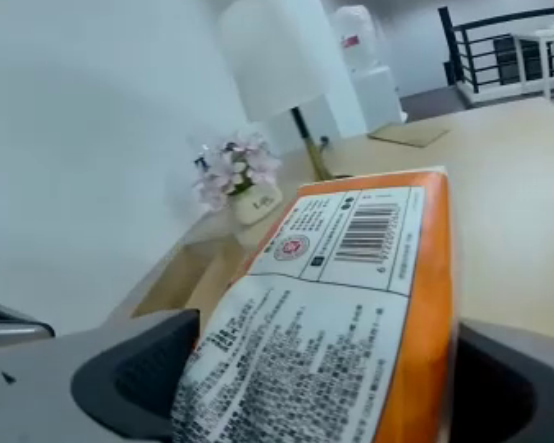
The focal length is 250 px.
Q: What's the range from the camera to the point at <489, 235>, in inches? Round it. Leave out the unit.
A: 9
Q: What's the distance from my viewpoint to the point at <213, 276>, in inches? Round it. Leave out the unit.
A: 13
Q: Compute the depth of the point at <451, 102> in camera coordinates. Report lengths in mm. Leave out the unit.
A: 2584
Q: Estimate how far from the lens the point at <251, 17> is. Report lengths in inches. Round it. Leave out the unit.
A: 11
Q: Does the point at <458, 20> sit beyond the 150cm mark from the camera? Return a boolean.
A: True
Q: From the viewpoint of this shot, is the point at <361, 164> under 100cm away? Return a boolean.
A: True
